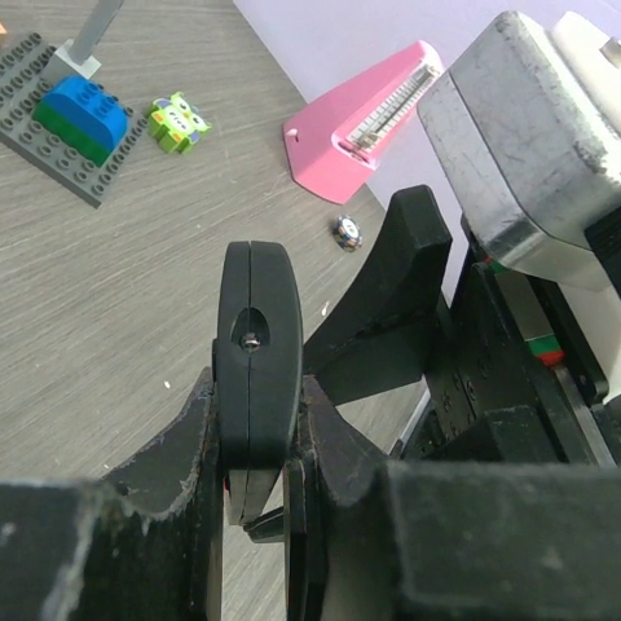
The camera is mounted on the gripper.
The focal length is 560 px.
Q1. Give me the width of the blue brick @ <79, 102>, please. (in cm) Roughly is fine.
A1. About 4 centimeters

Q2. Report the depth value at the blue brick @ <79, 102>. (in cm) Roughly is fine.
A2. About 43 centimeters

